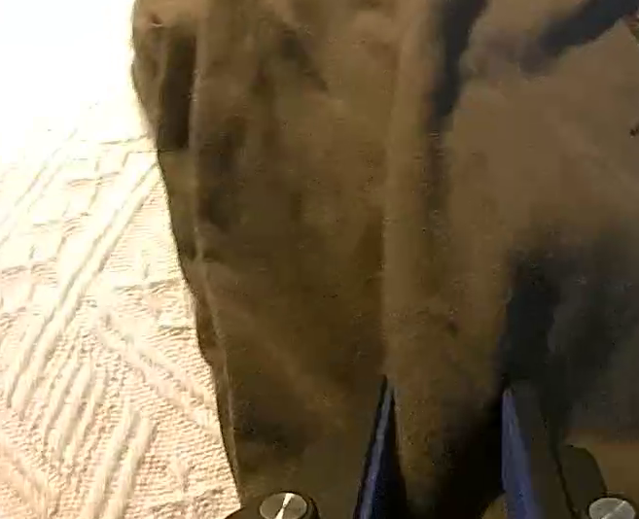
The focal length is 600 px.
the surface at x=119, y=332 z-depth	14.0 cm.
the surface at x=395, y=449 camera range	9.9 cm.
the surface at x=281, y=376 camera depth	11.7 cm.
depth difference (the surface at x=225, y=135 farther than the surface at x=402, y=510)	4.4 cm.
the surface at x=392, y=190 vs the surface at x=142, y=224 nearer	The surface at x=392, y=190.
